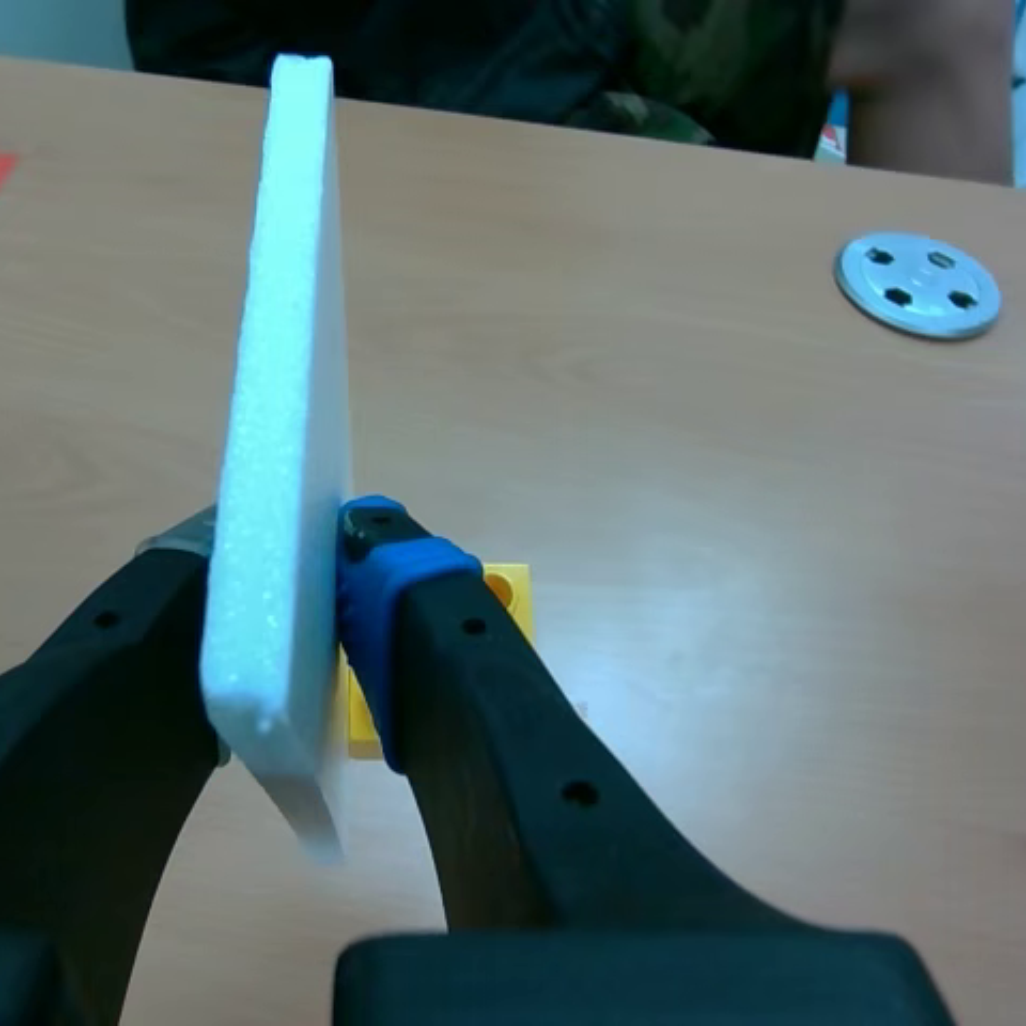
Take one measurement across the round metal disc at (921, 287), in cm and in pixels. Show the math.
Actual span ≈ 7.9 cm
Opposite edges: (838, 256), (996, 315)
Span in pixels = sqrt((996 - 838)^2 + (315 - 256)^2) = 169 px
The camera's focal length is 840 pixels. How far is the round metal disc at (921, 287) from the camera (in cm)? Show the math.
Depth = focal length * actual span / span in pixels = 840 * 7.9 / 169 = 39.3 cm
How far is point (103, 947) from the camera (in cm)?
8.4
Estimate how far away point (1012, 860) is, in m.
0.271
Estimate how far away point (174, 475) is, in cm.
33.6
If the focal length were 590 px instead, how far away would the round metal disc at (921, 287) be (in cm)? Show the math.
Depth = focal length * actual span / span in pixels = 590 * 7.9 / 169 = 27.6 cm
